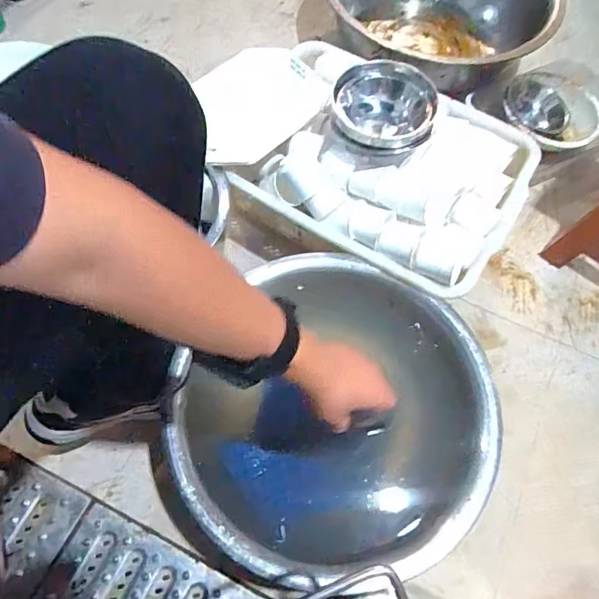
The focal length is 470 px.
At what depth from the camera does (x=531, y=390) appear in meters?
0.86

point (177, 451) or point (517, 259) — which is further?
point (517, 259)

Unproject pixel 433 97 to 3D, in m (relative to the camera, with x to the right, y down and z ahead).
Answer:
(0.213, -0.320, 0.749)

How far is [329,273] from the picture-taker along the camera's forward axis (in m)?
0.77

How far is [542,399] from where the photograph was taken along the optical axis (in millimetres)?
852

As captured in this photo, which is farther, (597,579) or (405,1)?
(405,1)

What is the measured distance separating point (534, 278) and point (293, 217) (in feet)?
1.69

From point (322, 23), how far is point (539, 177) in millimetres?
720

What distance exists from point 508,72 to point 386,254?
0.73m

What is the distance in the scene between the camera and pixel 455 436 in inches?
25.74

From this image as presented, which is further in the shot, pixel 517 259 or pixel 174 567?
pixel 517 259

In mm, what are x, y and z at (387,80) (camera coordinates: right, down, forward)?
(150, -370, 800)

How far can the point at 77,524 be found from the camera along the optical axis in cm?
73.2

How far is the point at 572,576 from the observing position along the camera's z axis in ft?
2.43

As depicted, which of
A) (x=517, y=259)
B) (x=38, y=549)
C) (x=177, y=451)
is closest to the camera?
(x=177, y=451)

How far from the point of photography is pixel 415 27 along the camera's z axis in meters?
1.30

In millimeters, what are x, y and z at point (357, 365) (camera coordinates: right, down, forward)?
(64, 73, 521)

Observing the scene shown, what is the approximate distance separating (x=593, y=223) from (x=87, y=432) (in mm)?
927

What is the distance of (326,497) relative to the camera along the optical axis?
648mm

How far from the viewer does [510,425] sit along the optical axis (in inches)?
32.81

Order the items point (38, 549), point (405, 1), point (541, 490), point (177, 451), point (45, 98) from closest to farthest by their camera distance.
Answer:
1. point (45, 98)
2. point (177, 451)
3. point (38, 549)
4. point (541, 490)
5. point (405, 1)

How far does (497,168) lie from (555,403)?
437mm

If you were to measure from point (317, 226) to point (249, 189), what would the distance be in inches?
5.48
